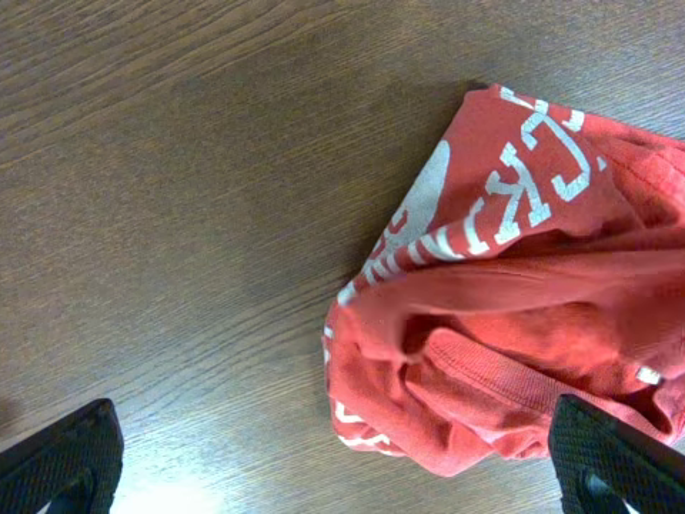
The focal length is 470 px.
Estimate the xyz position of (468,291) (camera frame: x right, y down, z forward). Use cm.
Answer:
(6.0, 1.7, 22.2)

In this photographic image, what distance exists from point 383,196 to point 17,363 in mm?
245

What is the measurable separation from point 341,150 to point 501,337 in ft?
0.42

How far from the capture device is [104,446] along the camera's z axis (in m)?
0.09

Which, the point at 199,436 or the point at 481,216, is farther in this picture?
the point at 199,436

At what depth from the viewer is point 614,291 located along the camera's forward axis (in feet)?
0.77

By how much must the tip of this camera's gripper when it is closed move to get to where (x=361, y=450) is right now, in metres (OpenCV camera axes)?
(0.014, 0.090, 0.202)

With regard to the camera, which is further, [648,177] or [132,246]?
[132,246]

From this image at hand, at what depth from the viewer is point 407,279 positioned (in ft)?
0.75

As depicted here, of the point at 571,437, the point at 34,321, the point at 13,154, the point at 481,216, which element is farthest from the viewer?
the point at 34,321

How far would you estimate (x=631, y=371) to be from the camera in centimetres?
23.7

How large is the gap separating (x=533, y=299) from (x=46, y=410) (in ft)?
0.98

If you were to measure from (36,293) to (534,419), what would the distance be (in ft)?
0.94

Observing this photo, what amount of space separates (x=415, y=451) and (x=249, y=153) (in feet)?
0.60

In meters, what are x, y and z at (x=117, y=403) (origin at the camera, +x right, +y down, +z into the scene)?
(-0.142, 0.092, 0.290)

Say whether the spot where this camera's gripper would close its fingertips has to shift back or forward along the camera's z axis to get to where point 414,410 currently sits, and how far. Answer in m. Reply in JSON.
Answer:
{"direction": "forward", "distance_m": 0.138}

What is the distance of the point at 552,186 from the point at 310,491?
9.62 inches

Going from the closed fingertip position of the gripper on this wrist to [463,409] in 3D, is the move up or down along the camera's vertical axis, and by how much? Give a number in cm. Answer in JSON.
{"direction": "down", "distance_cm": 4.1}

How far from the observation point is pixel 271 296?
276mm

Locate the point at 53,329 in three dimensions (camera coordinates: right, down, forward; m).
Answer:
(-0.175, 0.044, 0.277)

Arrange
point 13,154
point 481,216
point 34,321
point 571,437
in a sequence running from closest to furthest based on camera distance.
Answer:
point 571,437 < point 481,216 < point 13,154 < point 34,321

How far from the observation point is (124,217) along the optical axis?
262 mm

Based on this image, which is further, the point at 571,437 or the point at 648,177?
the point at 648,177

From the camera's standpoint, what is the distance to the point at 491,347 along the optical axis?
8.97 inches

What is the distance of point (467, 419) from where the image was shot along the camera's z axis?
230 millimetres

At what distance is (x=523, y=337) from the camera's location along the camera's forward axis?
9.04 inches

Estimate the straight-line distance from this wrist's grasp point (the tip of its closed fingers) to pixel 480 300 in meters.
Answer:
0.14
